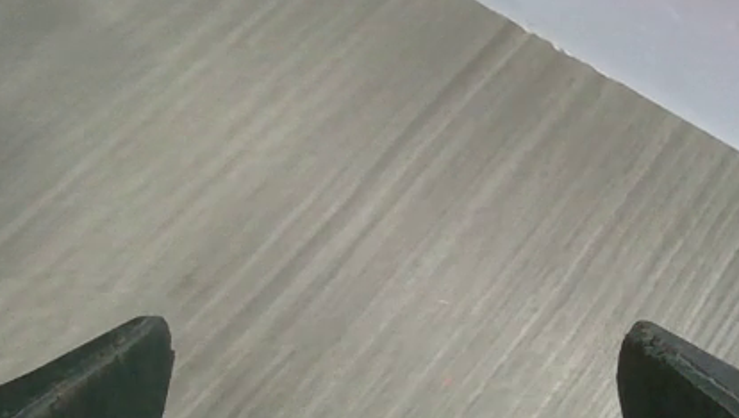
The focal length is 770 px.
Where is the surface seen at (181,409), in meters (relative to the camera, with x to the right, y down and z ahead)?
(-0.056, 0.060, 0.228)

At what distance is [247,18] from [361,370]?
152 millimetres

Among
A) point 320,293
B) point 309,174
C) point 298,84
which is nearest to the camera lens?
point 320,293

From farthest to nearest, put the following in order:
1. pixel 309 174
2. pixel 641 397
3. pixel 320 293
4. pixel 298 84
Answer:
pixel 298 84, pixel 309 174, pixel 320 293, pixel 641 397

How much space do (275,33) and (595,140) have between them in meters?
0.13

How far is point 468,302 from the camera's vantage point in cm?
24.4

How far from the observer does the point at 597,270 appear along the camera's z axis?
249mm

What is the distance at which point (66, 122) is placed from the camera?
284 millimetres

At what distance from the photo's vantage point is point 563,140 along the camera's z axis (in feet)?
0.91

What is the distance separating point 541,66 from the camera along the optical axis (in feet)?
0.97

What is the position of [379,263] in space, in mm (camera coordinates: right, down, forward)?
(3, 18, 252)

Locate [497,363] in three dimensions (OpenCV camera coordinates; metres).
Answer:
(0.039, 0.047, 0.234)

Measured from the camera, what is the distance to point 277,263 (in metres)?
0.25

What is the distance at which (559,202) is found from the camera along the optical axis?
26.3 centimetres

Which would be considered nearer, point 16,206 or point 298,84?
point 16,206

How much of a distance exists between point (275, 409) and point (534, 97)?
0.15 meters

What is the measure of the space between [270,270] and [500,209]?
0.262 ft

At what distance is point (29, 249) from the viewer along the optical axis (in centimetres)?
25.8

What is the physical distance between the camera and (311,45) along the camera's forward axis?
302 mm

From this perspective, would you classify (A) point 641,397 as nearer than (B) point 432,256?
Yes

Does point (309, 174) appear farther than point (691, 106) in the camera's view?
No

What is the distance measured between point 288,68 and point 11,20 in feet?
0.37

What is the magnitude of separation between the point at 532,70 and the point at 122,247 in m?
0.16
